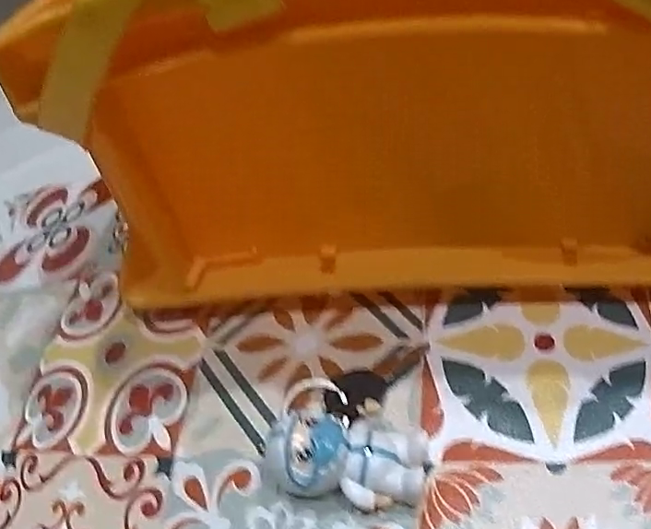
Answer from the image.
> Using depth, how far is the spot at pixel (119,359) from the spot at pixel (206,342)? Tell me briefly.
~4.4 centimeters
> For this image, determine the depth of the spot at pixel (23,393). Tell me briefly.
Estimated at 24.5 centimeters.
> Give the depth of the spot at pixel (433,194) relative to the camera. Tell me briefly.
It's 20.2 centimeters away.
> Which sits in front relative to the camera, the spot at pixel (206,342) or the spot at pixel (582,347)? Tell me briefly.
That would be the spot at pixel (582,347).
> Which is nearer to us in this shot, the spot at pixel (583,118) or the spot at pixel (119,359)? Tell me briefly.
That's the spot at pixel (583,118).
